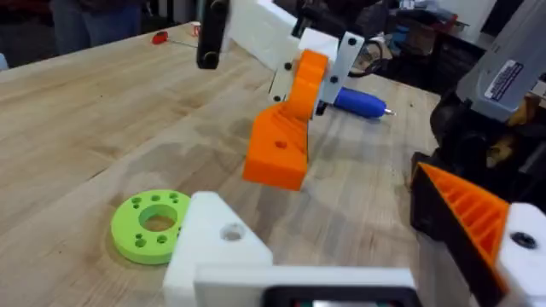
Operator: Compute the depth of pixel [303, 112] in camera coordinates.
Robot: Approximately 22.8 centimetres
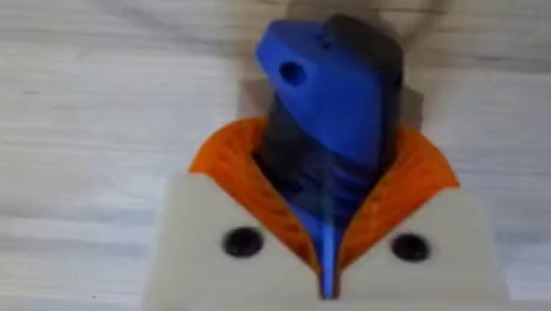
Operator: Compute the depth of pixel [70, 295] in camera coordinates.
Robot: Approximately 28.6 centimetres
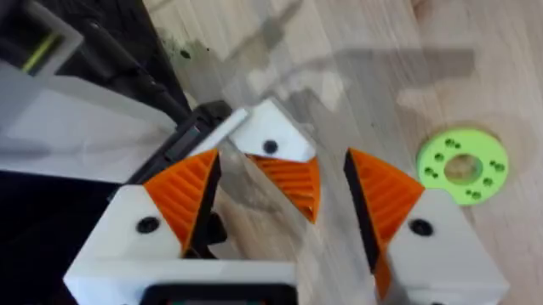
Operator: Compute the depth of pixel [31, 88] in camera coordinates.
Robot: Approximately 12.8 centimetres
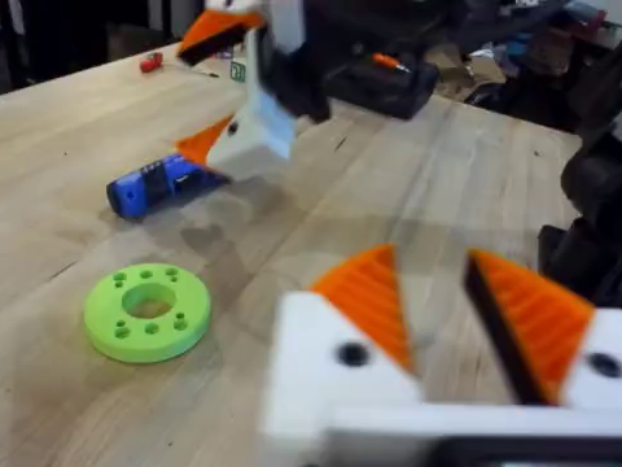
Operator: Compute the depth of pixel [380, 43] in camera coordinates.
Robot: Approximately 32.2 centimetres
